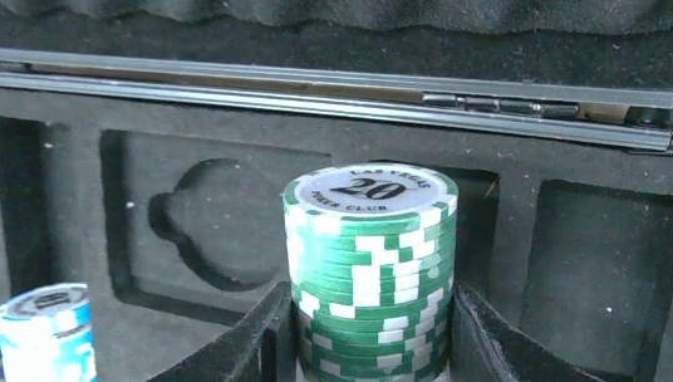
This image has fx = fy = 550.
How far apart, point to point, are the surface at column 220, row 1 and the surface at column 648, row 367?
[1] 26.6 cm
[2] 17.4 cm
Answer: 2
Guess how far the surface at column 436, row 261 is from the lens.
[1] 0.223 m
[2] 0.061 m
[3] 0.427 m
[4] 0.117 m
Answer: 4
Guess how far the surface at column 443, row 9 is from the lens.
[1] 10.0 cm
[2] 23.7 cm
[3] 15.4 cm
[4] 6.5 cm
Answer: 3
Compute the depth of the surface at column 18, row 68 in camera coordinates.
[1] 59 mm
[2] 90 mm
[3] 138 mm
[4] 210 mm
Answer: 4
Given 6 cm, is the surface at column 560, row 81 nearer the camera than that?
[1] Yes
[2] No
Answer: 2
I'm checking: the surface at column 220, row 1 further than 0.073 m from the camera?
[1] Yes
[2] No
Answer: 1
